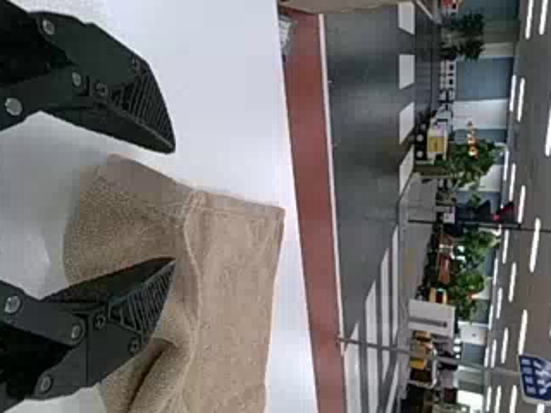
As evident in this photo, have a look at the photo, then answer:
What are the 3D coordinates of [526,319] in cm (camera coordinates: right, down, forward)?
(603.9, 272.5, 845.4)

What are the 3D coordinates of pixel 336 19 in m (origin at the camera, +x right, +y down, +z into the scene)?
(0.523, -1.588, 3.114)

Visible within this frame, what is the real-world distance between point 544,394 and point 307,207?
2.250 metres

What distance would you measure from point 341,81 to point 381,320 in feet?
12.048

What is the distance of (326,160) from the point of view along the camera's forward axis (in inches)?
122.47

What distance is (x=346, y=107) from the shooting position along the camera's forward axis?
3529 mm

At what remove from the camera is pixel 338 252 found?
139.46 inches

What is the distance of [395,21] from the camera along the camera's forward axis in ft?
17.803

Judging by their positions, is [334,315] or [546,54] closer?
[334,315]

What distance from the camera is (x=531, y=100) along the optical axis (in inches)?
362.09

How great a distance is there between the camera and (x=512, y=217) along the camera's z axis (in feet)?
19.487

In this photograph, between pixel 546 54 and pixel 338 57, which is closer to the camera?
pixel 338 57

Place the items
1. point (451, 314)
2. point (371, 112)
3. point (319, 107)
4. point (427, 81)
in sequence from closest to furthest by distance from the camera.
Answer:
point (319, 107)
point (371, 112)
point (451, 314)
point (427, 81)

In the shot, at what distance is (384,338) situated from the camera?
579.6cm

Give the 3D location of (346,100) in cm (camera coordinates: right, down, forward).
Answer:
(68.9, -101.4, 351.9)

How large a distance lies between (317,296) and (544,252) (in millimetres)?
6492

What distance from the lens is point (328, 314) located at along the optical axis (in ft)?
11.120

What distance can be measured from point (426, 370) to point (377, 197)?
18.116 ft

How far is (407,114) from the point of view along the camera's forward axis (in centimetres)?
688.1

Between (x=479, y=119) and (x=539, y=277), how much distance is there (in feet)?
26.367

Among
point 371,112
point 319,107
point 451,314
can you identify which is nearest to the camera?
point 319,107

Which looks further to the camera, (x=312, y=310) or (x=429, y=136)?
(x=429, y=136)

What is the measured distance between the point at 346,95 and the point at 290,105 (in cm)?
127.1
